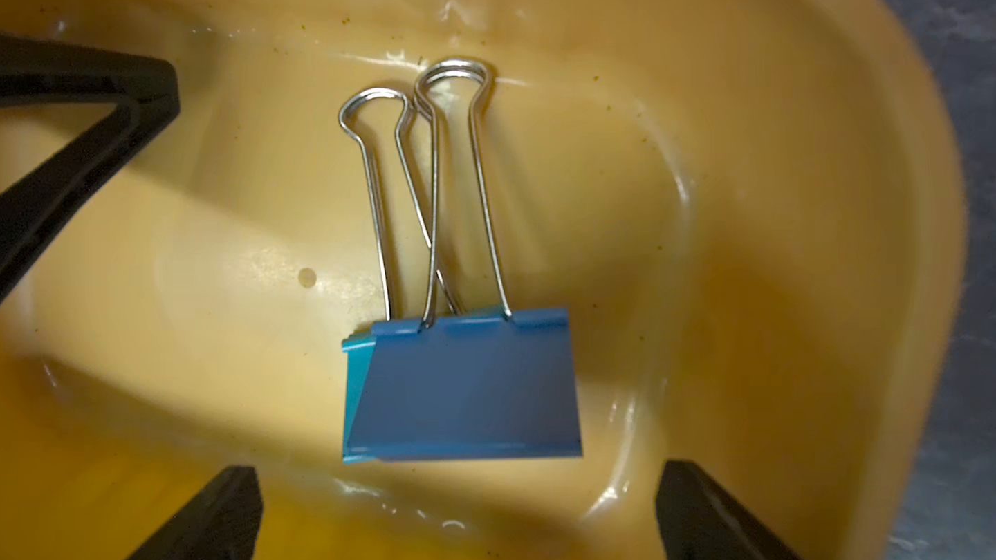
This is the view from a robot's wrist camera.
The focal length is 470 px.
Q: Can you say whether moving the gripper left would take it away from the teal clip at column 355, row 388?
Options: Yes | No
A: No
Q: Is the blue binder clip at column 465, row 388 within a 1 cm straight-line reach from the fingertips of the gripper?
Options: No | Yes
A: No
